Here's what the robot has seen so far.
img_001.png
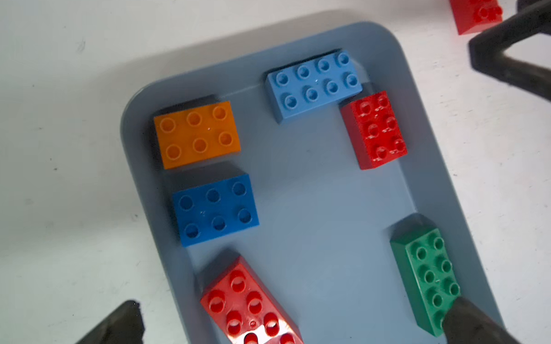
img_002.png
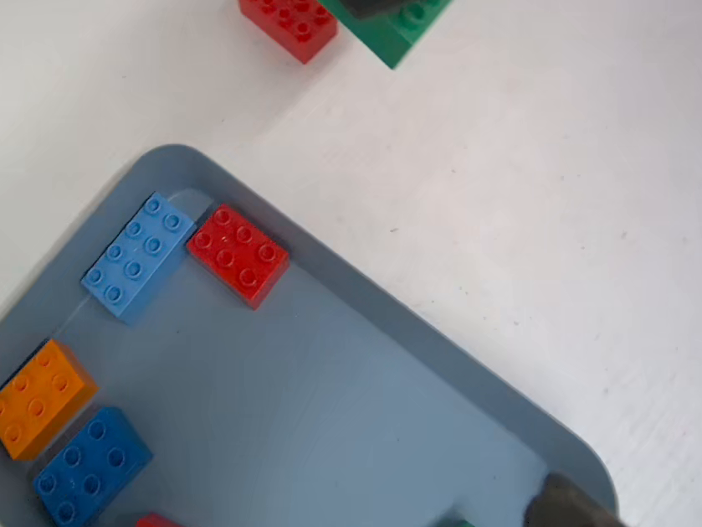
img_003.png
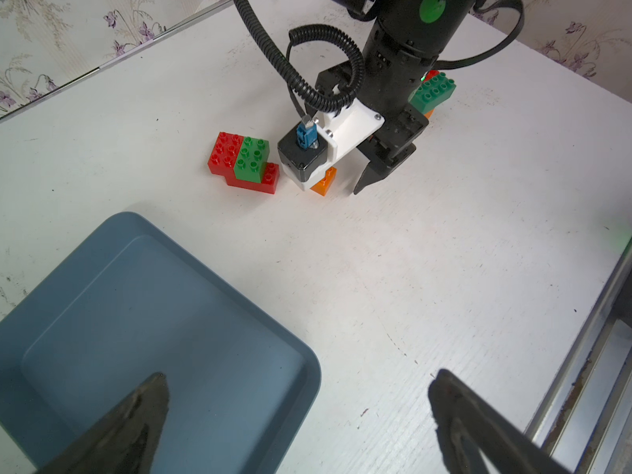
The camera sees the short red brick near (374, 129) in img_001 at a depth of 219 millimeters.
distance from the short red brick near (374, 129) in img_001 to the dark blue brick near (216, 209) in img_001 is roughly 122 millimeters
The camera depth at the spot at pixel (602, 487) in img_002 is 274 millimeters.
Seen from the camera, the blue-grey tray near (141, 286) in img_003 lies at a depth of 286 millimeters.
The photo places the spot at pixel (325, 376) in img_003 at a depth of 271 millimeters.
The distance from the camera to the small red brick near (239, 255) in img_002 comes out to 306 millimeters.
